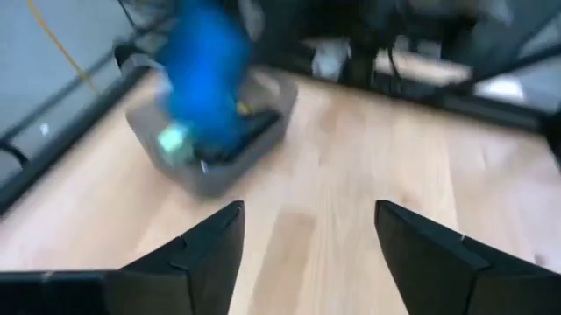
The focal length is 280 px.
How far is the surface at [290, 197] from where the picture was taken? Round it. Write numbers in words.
thirty-eight centimetres
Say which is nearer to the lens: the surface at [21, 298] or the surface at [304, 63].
the surface at [21, 298]
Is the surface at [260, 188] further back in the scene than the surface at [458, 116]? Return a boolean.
false
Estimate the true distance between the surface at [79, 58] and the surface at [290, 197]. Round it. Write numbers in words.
two hundred twenty-one centimetres
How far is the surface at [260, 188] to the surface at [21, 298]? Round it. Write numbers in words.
thirty-five centimetres
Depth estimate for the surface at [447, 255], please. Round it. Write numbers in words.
seven centimetres
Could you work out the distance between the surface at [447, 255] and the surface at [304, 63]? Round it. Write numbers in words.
fifty-three centimetres
